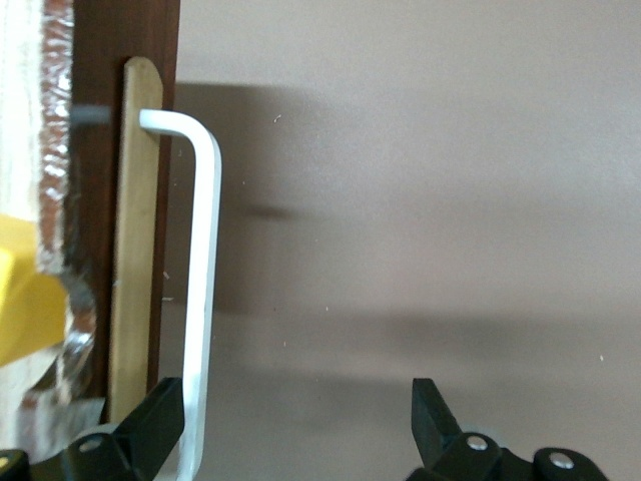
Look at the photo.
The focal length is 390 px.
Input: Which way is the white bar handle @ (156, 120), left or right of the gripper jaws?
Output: left
